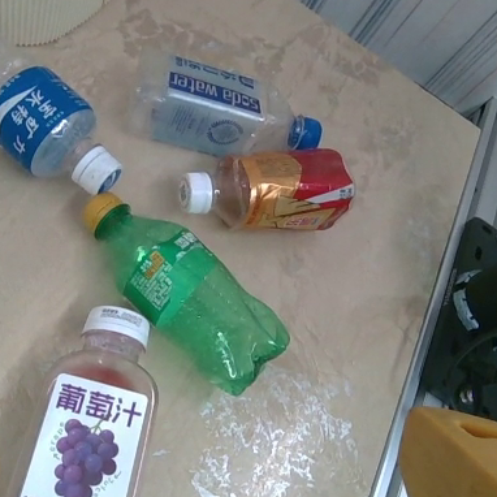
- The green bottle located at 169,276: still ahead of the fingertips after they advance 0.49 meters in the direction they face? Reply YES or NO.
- NO
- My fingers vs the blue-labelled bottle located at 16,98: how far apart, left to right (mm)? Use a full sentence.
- In the left-right direction, the blue-labelled bottle located at 16,98 is displaced from the claw by 115 millimeters left.
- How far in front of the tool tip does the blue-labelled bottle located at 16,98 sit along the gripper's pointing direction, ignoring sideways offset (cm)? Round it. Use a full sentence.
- The along-axis distance from the fingertips to the blue-labelled bottle located at 16,98 works out to 27 centimeters.
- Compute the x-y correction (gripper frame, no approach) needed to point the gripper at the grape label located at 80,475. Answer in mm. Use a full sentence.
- The sideways and vertical offset from the gripper's axis to the grape label located at 80,475 is 58 millimeters left and 148 millimeters down.
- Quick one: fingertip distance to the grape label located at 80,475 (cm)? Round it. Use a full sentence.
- The grape label located at 80,475 is located 19 centimeters from the end effector's fingertips.
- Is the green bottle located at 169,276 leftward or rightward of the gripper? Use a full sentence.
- With respect to the fingers, the green bottle located at 169,276 is located on the left.
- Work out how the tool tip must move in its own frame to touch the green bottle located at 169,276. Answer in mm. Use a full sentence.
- In the end effector's frame, the offset from the fingertips to the green bottle located at 169,276 is 14 millimeters left, 80 millimeters down and 201 millimeters forward.
